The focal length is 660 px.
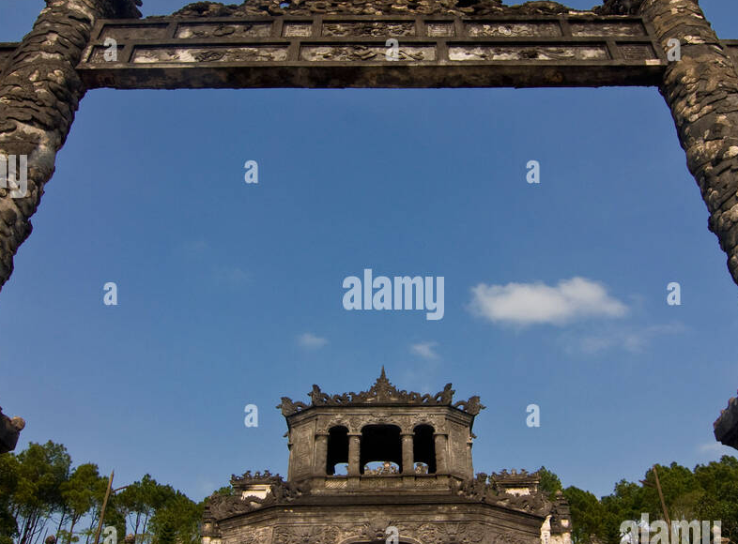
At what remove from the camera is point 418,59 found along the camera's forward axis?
7.73m

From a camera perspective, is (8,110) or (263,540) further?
(263,540)

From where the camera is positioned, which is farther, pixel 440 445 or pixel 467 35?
pixel 440 445

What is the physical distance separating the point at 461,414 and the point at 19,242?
1571 cm

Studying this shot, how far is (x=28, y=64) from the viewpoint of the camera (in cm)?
695

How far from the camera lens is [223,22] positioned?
27.3 ft

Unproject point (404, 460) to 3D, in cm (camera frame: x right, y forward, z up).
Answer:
(103, 1846, -548)

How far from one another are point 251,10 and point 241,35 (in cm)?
61

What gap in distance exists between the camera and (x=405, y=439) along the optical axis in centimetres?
1892

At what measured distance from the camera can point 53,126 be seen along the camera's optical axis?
6.58m

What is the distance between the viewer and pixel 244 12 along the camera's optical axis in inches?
338

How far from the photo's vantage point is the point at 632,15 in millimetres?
8158

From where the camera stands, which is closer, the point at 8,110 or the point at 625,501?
the point at 8,110

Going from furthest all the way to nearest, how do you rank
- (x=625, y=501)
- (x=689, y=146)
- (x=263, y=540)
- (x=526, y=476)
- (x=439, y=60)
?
(x=625, y=501) > (x=526, y=476) > (x=263, y=540) > (x=439, y=60) > (x=689, y=146)

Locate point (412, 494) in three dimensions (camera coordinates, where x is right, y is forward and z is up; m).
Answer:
(1.19, 17.05, -6.00)

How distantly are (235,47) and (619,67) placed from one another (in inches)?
172

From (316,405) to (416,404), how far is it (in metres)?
3.03

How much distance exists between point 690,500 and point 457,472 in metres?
40.8

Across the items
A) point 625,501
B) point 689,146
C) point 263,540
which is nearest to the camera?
point 689,146

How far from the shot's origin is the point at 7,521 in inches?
1745

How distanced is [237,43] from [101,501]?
48617 millimetres

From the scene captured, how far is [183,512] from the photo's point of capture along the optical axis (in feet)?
150

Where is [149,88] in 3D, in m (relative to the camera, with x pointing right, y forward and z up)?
(-2.49, 7.87, 2.07)
